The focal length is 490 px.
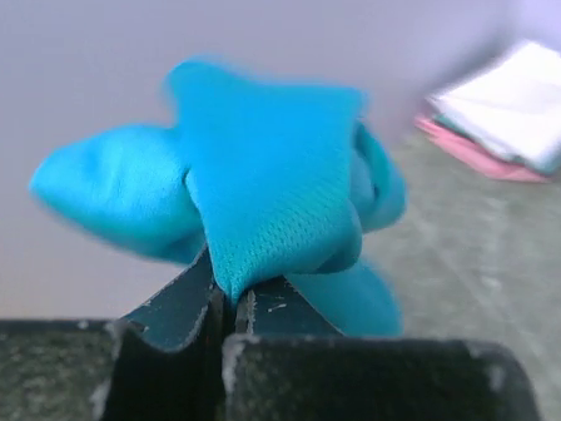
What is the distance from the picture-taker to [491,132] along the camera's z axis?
755mm

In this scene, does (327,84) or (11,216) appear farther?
(327,84)

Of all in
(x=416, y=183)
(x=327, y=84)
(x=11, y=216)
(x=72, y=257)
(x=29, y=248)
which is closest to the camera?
(x=11, y=216)

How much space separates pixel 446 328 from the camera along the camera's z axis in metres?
0.66

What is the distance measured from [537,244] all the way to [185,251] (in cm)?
68.8

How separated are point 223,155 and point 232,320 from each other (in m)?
0.07

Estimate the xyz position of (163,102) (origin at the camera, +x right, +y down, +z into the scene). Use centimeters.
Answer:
(-12.2, -11.3, 50.1)

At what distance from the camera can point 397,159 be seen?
0.84 m

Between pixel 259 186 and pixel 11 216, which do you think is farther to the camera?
pixel 11 216

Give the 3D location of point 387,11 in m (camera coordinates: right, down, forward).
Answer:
(0.141, -0.262, 0.635)

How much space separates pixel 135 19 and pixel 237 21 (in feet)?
0.37

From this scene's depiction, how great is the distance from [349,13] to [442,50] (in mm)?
246

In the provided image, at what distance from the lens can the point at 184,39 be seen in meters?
0.47

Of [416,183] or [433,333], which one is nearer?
[433,333]

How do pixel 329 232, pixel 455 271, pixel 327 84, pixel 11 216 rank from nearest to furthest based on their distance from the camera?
pixel 329 232, pixel 11 216, pixel 327 84, pixel 455 271

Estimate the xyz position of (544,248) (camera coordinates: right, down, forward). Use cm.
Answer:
(37.4, 5.3, 70.9)

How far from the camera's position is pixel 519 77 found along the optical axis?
0.82 m

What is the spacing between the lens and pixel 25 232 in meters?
0.49

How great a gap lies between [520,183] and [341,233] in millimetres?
745

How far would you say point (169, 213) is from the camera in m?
0.14

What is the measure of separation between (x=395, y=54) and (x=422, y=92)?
13.2cm

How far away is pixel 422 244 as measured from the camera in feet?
2.41

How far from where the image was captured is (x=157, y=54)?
1.519ft
